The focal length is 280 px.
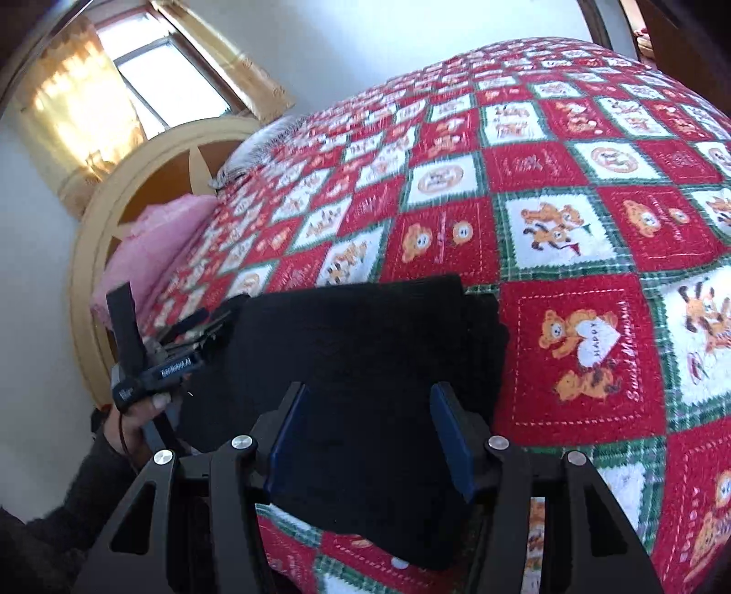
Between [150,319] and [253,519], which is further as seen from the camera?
[150,319]

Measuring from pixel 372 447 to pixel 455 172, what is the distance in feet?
0.866

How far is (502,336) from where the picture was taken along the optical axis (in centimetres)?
14.4

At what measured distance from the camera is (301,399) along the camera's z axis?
10.4 centimetres

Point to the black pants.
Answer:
(366, 347)

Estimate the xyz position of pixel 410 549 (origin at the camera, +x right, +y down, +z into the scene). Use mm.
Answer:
(22, 123, 107)

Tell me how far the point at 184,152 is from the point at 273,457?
163.3 centimetres

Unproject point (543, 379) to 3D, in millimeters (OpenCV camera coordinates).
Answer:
(89, 33, 120)

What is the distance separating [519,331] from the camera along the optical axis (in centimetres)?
14.1

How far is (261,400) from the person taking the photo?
208 millimetres

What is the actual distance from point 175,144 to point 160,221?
69.1 cm

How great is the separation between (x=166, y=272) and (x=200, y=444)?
29.02 inches

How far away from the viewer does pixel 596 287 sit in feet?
0.404

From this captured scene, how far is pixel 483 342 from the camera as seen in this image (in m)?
0.147

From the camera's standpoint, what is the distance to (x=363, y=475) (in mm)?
141

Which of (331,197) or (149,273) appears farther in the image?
(149,273)

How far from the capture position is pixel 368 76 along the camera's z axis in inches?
63.84
